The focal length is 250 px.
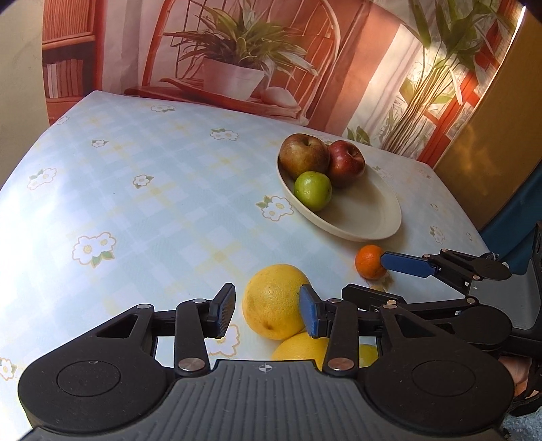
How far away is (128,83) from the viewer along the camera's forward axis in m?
0.464

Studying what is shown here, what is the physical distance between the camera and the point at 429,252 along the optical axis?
13.33 inches

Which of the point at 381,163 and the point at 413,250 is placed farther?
the point at 381,163

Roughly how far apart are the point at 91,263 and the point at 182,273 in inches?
3.46

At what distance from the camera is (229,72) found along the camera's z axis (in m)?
0.479

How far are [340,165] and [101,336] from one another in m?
0.319

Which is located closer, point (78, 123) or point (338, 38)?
point (78, 123)

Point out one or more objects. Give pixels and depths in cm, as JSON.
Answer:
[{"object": "plant", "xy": [237, 68], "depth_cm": 47.3}, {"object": "green apple", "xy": [312, 190], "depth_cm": 28.0}, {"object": "cream plate", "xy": [369, 217], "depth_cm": 33.7}, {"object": "large yellow citrus", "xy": [271, 302], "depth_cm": 16.1}, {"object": "tangerine", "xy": [368, 261], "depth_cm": 25.4}, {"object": "pale flowered cloth", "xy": [136, 176], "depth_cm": 26.9}]

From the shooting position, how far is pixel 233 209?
280mm

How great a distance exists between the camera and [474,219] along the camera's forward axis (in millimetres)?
706

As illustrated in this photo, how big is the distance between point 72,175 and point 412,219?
0.508 meters

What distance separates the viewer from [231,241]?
25.2 cm

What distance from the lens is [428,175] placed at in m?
0.555

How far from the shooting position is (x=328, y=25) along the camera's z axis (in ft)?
1.313

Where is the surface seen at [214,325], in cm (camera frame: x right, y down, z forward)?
(-2.1, 3.9, 9.6)

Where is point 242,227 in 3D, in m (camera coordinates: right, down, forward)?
(-0.024, -0.002, 0.268)

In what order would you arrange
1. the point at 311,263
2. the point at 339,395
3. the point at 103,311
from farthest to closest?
the point at 311,263, the point at 103,311, the point at 339,395

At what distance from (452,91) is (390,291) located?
0.655 meters
